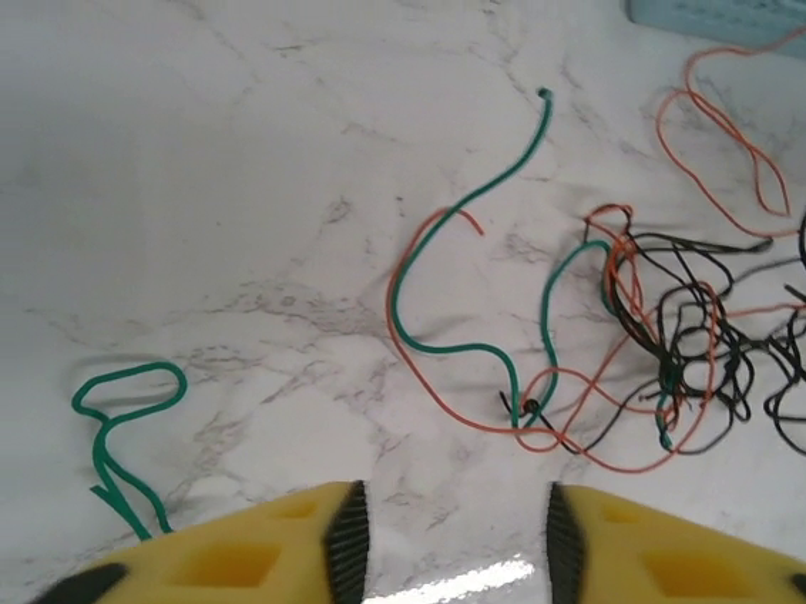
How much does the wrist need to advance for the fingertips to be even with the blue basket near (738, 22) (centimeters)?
About 30.3 cm.

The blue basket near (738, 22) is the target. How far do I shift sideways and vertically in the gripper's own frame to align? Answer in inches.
6.2 in right, 3.1 in up.

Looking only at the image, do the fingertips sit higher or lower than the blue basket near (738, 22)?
Lower.

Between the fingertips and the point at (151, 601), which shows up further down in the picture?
The point at (151, 601).

